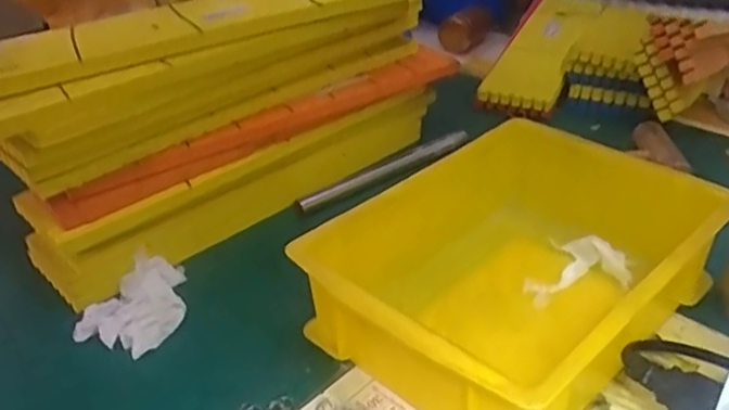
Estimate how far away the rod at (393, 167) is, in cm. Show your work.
Edge pixels: (299, 206), (468, 134)
Actual size ~ 16.5 cm
Apparent size = sqrt((468 - 299)**2 + (206 - 134)**2) = 184 px
Focal length ~ 680 px
Distance = focal length * actual size / apparent size = 680 * 16.5 / 184 = 61.0 cm
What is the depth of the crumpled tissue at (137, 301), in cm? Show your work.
Edge pixels: (181, 265), (105, 345)
Actual size ~ 7.6 cm
Apparent size = sqrt((181 - 105)**2 + (345 - 265)**2) = 110 px
Distance = focal length * actual size / apparent size = 680 * 7.6 / 110 = 47.0 cm
